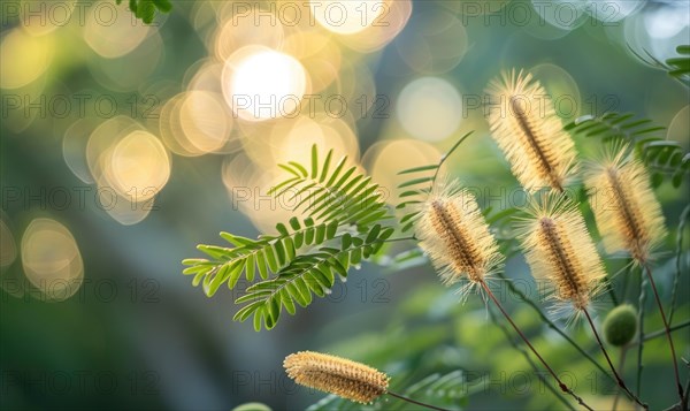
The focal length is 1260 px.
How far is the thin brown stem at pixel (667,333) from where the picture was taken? I'd say 530 millimeters.
